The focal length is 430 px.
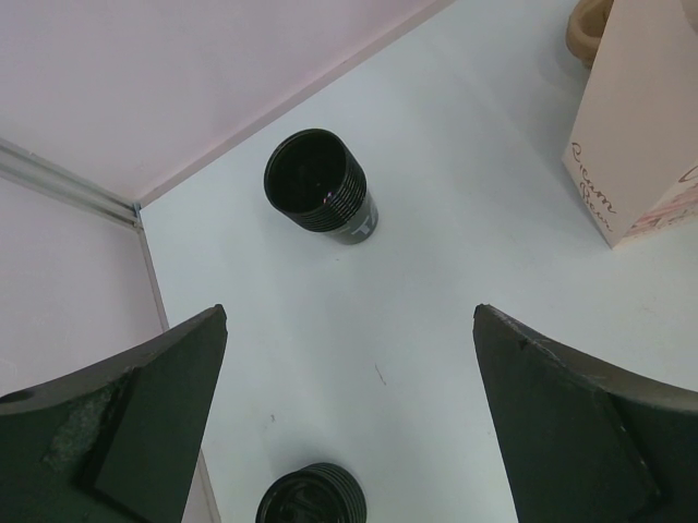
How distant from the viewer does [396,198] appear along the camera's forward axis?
513 mm

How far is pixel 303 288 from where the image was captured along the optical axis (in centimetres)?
52.4

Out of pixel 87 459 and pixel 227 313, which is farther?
pixel 227 313

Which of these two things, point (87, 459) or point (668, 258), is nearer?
point (87, 459)

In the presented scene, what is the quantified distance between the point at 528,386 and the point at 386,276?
0.390m

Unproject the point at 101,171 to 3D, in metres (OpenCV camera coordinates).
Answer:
(-0.356, -0.132, 0.600)

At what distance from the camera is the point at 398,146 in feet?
1.742

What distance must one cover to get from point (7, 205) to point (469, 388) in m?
0.563

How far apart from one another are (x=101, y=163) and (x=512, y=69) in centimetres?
55.5

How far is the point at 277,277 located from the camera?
21.31 inches

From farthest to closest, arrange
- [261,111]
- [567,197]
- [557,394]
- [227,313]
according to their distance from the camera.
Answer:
[261,111] > [227,313] > [567,197] > [557,394]

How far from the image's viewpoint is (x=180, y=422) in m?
0.110

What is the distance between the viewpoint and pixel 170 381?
0.104 metres

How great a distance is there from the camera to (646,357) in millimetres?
389

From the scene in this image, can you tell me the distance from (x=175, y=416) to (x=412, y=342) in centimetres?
37.6

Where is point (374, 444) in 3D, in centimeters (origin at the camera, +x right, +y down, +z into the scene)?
(2.3, 19.0, 45.0)

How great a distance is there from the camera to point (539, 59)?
499 millimetres
